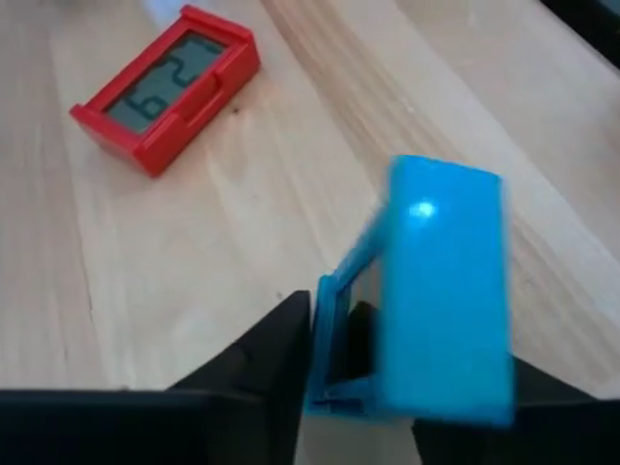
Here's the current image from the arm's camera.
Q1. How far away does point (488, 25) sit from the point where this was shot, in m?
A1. 0.158

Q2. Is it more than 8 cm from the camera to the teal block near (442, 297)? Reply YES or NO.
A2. NO

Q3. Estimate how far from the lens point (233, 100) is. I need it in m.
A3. 0.159

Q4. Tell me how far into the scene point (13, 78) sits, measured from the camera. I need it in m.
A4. 0.187

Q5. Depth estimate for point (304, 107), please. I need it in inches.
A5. 6.0

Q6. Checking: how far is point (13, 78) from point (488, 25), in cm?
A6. 20.4

